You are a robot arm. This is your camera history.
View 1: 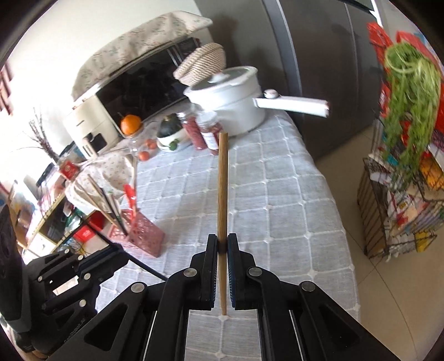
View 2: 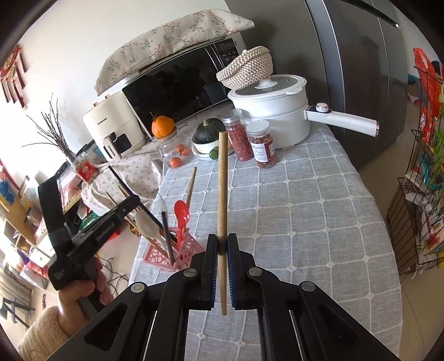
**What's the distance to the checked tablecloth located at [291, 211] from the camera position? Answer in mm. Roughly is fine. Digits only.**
335

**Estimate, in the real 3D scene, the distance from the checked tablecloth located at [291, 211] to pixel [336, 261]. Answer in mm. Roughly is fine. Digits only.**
142

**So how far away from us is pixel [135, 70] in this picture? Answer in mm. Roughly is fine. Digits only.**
392

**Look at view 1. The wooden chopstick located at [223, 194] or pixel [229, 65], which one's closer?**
wooden chopstick located at [223, 194]

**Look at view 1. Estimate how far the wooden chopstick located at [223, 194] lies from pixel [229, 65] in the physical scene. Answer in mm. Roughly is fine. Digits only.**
809

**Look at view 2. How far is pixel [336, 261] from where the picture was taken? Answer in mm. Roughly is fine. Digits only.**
231

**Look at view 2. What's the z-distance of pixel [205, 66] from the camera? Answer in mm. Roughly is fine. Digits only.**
485

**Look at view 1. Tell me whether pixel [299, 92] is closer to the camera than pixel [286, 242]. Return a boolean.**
false

